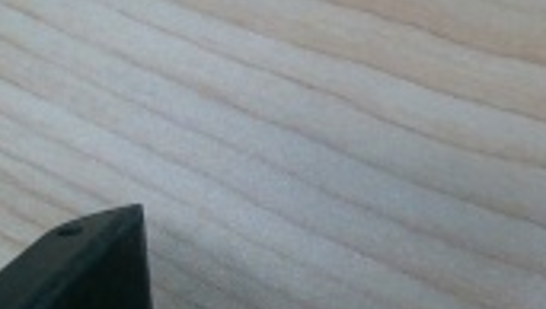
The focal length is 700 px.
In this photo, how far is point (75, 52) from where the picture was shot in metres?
0.134

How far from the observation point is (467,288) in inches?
3.98

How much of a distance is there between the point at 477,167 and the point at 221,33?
0.054 meters

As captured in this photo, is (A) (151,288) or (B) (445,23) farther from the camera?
(B) (445,23)

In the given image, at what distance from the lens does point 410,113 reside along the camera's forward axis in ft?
0.391

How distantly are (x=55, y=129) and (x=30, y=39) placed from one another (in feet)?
0.072

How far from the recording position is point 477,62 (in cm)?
12.3

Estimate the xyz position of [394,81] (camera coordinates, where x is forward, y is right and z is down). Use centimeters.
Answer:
(12.3, 2.2, -1.3)

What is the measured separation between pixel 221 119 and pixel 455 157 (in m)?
0.040

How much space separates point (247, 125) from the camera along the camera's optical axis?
0.398 ft

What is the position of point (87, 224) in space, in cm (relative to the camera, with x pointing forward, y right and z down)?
(8.6, -2.2, 0.9)

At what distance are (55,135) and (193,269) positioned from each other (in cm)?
3.6

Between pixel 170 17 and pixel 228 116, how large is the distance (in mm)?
26

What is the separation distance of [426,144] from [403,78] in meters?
0.014

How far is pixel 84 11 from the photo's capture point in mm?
140

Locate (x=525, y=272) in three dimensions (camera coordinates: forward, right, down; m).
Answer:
(0.101, 0.039, 0.018)

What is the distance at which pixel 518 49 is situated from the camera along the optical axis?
12.4cm

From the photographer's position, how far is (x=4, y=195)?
0.119m

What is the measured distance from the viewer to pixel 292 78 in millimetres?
126

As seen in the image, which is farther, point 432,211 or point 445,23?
point 445,23
